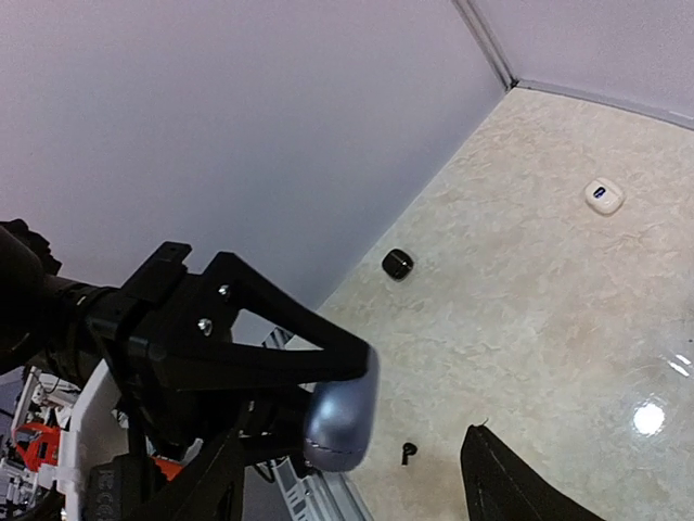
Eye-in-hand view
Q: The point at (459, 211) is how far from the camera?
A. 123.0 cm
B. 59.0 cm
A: B.
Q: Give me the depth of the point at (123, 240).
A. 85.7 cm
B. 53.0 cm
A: B.
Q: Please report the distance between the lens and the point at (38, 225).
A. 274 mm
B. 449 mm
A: B.
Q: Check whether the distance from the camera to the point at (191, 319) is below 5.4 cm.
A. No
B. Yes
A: A.
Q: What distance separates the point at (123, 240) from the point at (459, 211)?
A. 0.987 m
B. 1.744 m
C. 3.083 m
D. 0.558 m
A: D.
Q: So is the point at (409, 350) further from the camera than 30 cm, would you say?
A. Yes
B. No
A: A.
